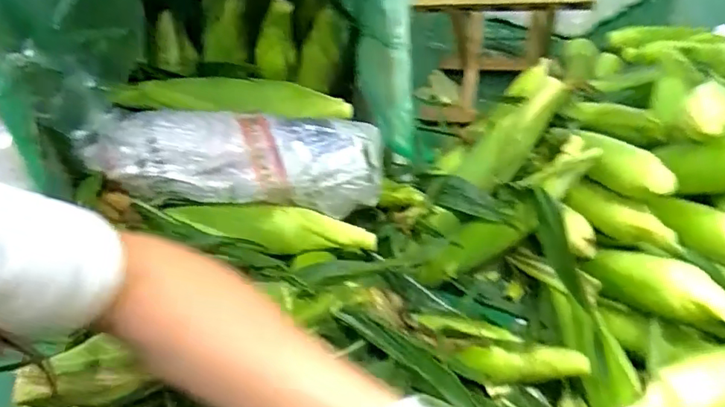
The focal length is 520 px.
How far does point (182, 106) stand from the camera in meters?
0.64

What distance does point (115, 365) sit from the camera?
1.402ft

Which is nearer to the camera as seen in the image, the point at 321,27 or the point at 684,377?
the point at 684,377

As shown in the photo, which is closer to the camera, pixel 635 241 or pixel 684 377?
pixel 684 377

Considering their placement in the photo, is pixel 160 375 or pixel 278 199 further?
pixel 278 199

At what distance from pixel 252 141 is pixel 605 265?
0.42 m

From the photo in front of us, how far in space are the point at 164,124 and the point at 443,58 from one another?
0.83m

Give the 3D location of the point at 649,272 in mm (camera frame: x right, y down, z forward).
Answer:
(292, 70, 528)

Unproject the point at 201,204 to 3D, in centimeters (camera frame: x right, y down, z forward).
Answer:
(-18.4, 0.1, 60.7)

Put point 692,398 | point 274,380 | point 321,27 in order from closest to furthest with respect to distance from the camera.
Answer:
point 274,380
point 692,398
point 321,27

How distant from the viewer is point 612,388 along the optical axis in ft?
1.62

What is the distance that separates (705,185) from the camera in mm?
586

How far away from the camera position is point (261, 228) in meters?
0.61

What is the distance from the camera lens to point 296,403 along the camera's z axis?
0.32 meters

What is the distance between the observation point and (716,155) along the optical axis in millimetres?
576

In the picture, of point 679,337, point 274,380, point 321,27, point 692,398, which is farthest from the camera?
point 321,27

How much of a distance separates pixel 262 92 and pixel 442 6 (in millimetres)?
348

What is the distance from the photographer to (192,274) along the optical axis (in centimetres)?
33.1

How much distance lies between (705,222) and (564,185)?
0.15m

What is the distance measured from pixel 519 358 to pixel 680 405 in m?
0.14

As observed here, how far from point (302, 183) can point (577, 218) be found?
1.045 ft

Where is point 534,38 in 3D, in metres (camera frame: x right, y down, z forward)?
(0.377, -0.363, 1.113)

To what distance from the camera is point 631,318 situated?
22.04 inches
